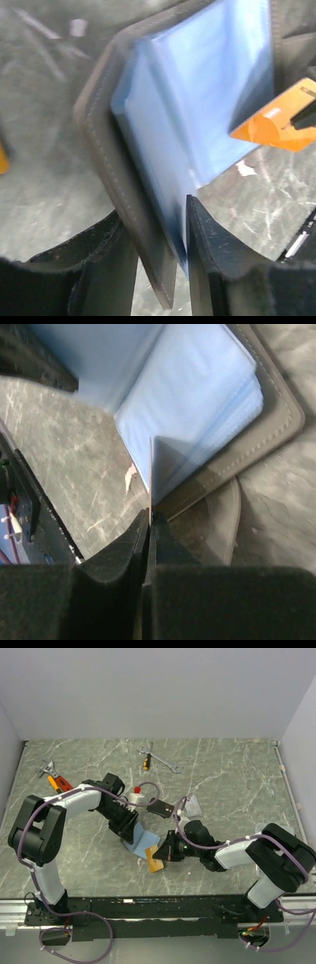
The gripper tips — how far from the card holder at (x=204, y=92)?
approx. 63 mm
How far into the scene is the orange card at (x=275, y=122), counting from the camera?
approx. 184 mm
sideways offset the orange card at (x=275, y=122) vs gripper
64 mm right
